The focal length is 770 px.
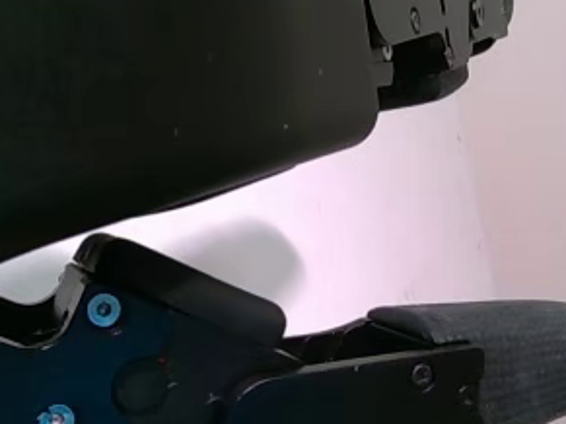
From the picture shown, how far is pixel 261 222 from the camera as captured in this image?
30.2 cm

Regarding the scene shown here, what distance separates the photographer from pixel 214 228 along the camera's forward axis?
0.905 feet

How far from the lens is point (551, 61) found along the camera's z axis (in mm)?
468

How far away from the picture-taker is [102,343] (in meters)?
0.08

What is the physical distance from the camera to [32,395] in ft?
0.26
